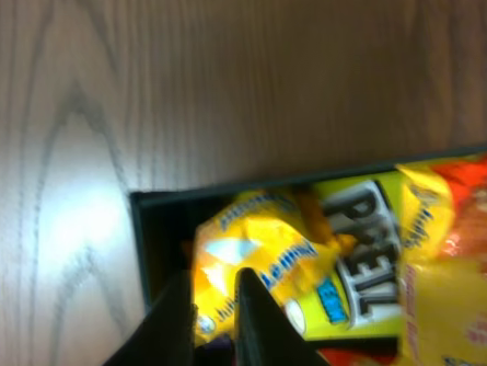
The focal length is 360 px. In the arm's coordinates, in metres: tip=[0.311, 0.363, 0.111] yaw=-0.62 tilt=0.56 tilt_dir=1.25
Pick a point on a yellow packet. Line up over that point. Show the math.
Yellow packet: at (268, 267)
Spot straight below the gripper: (230, 268)
Error right in the image ≈ 0.014 m
Error up in the image ≈ 0.000 m
Image right, in the arm's axes = (cos(yaw), sin(yaw)) = (cos(-0.62), sin(-0.62)) = (0.814, -0.581)
Image up, in the arm's axes = (-sin(yaw), cos(yaw)) = (0.581, 0.814)
Move = error right × image right + error up × image up = 0.014 × (0.814, -0.581) + 0.000 × (0.581, 0.814) = (0.011, -0.008) m
Goal = tip + move = (0.311, 0.363) + (0.011, -0.008) = (0.322, 0.355) m
Length of the move = √(0.011² + (-0.008)²) = 0.014 m
Lined up to begin with (within 0.02 m)? 0.014 < 0.02, so yes
